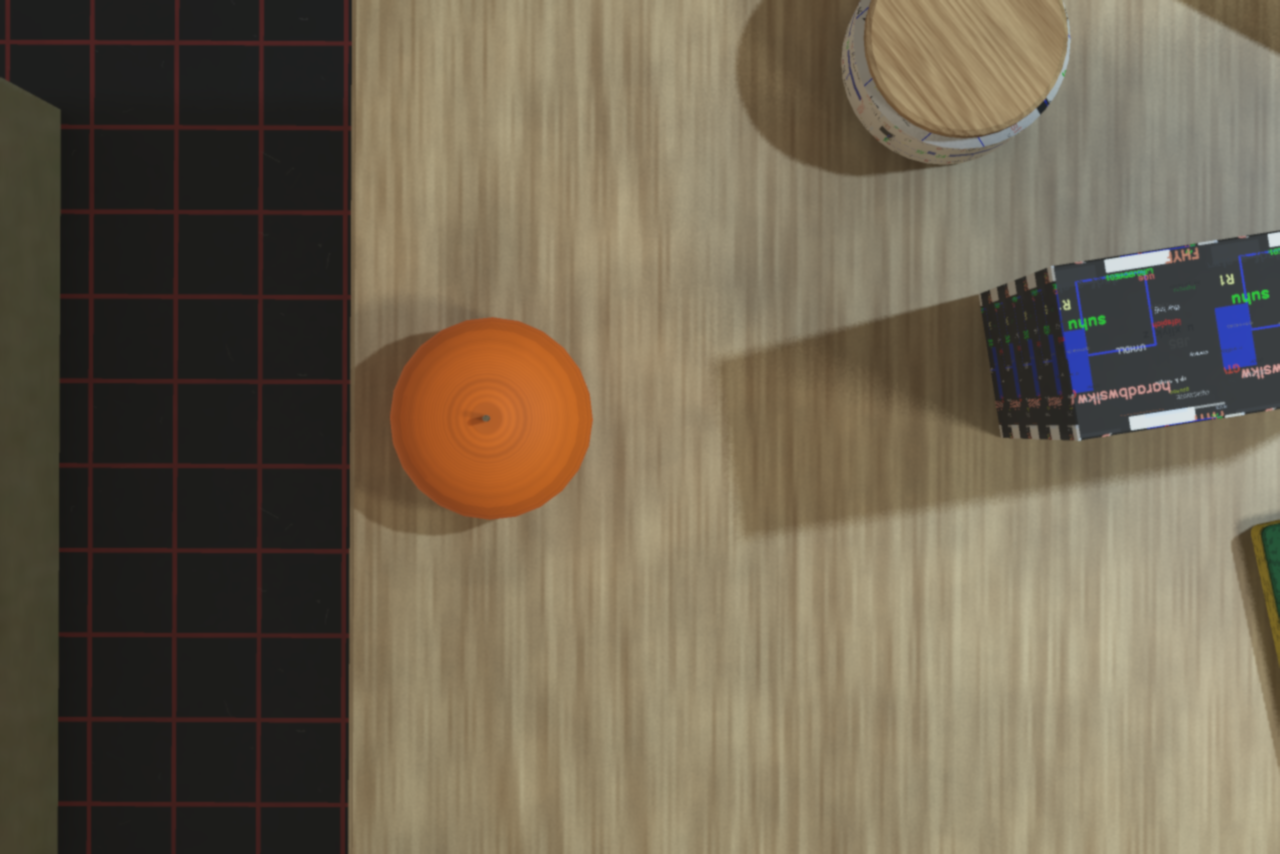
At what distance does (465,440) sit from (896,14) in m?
0.235

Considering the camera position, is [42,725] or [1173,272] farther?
[42,725]

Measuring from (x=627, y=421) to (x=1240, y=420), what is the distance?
25.5 cm

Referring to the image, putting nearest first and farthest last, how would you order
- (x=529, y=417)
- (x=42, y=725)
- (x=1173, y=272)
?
1. (x=1173, y=272)
2. (x=529, y=417)
3. (x=42, y=725)

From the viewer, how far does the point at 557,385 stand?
3.900ft

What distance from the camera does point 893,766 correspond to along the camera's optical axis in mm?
1253

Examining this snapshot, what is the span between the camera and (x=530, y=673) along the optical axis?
1.253 m

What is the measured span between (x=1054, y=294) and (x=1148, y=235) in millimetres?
232

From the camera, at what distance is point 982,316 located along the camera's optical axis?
1.250m

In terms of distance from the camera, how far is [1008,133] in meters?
1.174

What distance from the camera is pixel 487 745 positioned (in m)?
1.253

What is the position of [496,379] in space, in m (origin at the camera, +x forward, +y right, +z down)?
(1.180, -0.056, -0.019)

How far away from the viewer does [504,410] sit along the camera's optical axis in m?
1.178

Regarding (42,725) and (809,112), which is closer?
(809,112)

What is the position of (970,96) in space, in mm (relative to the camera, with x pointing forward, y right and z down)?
(1155, 127, -127)

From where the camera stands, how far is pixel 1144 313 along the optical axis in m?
1.031

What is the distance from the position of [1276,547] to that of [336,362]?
89.0 centimetres

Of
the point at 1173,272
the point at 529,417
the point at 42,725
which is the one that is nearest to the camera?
the point at 1173,272

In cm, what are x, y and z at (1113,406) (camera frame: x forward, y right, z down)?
(103.1, 16.2, -0.7)

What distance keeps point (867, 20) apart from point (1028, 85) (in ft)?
0.219

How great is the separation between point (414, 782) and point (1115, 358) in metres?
0.380

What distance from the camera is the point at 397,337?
1.253m

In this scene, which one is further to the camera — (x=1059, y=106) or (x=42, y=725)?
(x=42, y=725)
